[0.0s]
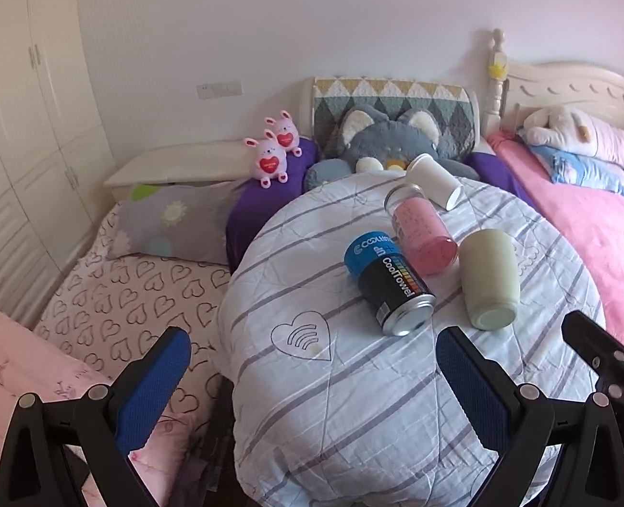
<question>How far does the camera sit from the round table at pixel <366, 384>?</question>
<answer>266 mm</answer>
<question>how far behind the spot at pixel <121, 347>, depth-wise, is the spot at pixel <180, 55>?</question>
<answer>369 mm</answer>
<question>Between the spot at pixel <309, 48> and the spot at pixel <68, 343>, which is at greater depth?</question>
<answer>The spot at pixel <309, 48></answer>
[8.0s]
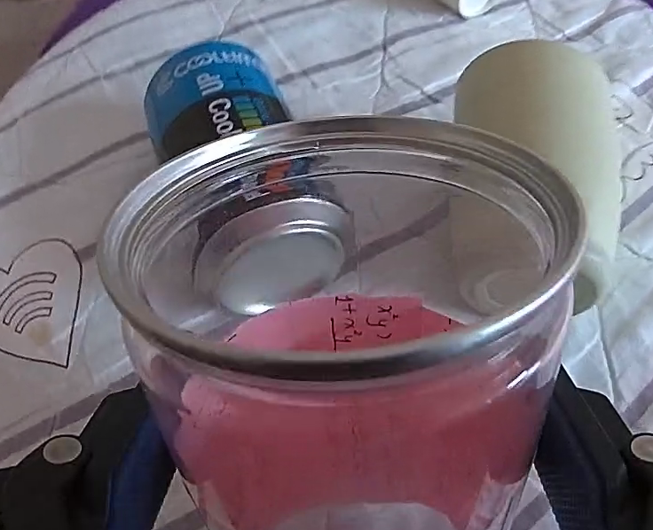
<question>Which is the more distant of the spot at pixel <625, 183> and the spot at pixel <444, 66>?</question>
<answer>The spot at pixel <444, 66></answer>
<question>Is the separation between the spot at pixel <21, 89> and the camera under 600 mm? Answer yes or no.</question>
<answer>Yes</answer>
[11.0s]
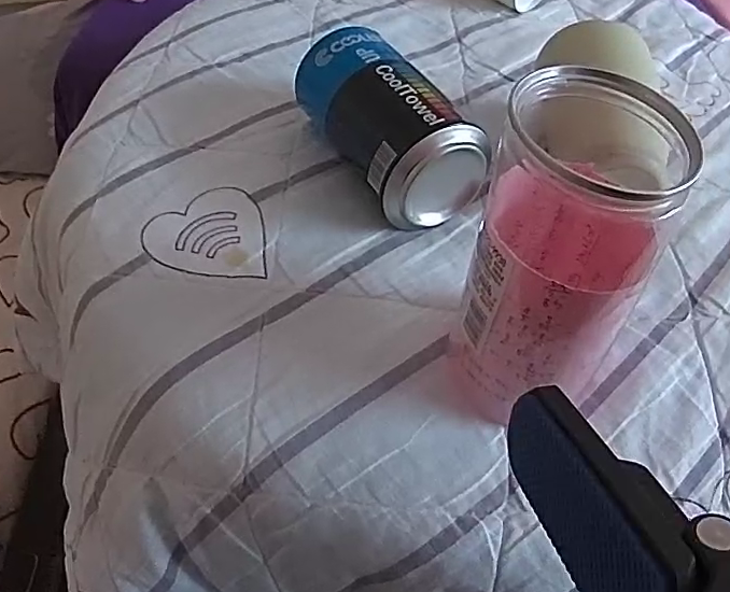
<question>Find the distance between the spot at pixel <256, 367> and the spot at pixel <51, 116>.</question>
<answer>836 mm</answer>
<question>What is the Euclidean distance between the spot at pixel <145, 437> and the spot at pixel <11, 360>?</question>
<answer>589 mm</answer>
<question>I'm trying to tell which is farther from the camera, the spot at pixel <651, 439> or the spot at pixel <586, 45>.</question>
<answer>The spot at pixel <586, 45></answer>
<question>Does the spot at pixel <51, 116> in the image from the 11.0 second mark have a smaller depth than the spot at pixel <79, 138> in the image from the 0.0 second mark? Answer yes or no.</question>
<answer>Yes</answer>
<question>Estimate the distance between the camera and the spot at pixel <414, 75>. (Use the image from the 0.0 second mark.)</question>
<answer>1069 mm</answer>
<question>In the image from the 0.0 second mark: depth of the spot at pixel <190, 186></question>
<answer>1166 mm</answer>
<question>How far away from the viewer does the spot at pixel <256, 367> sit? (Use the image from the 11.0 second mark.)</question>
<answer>287 mm</answer>
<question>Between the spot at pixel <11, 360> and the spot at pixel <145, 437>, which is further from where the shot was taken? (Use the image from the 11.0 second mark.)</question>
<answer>The spot at pixel <11, 360></answer>
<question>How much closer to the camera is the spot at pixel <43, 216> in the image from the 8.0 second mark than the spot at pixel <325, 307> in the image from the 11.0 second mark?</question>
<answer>62 mm</answer>
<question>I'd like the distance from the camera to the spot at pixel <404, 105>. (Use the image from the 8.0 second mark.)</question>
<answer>295 mm</answer>
